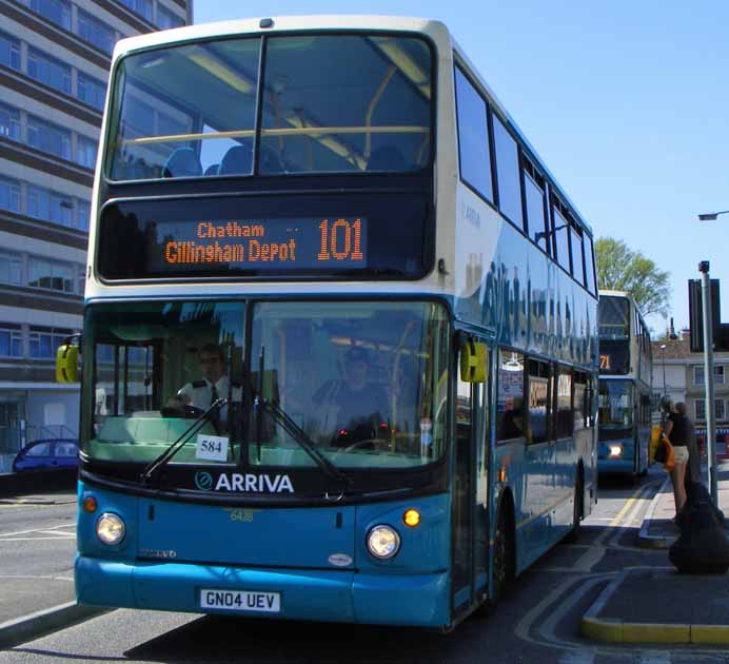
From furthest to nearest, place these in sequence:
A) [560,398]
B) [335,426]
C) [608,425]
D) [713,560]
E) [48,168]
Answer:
1. [48,168]
2. [608,425]
3. [560,398]
4. [713,560]
5. [335,426]

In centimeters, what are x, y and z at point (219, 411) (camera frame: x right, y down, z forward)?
(-96, 53, 782)

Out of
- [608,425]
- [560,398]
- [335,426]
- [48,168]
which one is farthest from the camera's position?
[48,168]

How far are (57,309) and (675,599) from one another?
161 feet

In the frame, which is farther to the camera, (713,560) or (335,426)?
(713,560)

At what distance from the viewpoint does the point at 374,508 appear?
7.54 meters

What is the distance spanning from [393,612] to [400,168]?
295 cm

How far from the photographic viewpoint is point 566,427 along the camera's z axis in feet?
48.4

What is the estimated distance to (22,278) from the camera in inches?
2099

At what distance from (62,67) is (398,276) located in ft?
170

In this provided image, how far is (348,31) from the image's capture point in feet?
27.6

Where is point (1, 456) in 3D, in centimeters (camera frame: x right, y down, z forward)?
(-1485, 511, 4838)

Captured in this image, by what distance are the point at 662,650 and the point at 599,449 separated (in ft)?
70.2

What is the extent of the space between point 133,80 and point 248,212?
1.60m

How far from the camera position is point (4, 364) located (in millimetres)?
51844

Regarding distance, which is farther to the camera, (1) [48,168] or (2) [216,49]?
(1) [48,168]

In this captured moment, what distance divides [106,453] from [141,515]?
51 cm

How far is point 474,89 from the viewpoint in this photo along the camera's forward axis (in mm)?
9477

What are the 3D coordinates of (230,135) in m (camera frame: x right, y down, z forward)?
(-0.95, -1.40, 8.40)

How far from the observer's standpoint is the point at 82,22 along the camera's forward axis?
5762cm

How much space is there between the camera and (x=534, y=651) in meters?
8.62

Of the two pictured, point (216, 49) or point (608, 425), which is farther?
point (608, 425)

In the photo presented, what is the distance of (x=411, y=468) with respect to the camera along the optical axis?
7590 mm
